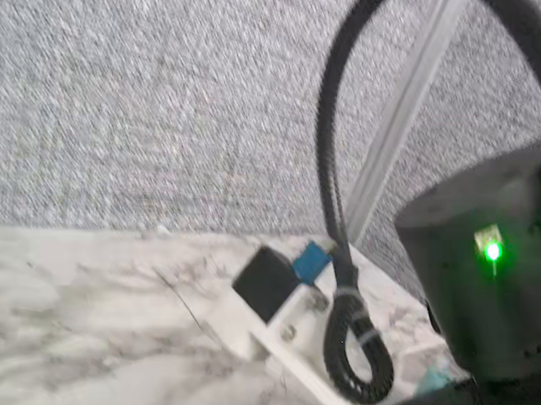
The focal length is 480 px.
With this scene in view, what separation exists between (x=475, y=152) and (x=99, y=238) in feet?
1.771

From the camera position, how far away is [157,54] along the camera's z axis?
563mm

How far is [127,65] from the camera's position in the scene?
54.9 cm

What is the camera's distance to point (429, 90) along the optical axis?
78.4 cm

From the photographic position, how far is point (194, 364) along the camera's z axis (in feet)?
1.317

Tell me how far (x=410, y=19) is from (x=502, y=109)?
195 millimetres

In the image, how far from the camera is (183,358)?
404mm

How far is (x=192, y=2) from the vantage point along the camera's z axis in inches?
22.11

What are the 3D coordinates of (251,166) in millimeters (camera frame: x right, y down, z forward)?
(-22, -44, 700)

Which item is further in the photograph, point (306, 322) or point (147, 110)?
point (147, 110)

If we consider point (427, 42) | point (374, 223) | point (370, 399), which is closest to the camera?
point (370, 399)

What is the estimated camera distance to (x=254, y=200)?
730mm

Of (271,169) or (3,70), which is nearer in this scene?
(3,70)

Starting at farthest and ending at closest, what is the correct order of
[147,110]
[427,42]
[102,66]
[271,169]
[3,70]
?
1. [427,42]
2. [271,169]
3. [147,110]
4. [102,66]
5. [3,70]

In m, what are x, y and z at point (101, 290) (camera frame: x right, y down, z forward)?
(-0.151, 0.078, 0.453)

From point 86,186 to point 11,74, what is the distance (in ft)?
0.419

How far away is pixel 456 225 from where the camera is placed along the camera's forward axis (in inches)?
5.45

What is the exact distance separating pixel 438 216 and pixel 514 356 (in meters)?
0.050

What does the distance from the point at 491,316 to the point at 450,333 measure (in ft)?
0.056

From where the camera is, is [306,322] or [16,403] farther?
[16,403]

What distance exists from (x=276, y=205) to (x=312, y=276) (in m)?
0.529

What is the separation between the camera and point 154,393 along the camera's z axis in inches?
14.15

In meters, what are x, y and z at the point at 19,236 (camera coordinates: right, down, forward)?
(-0.232, 0.034, 0.482)
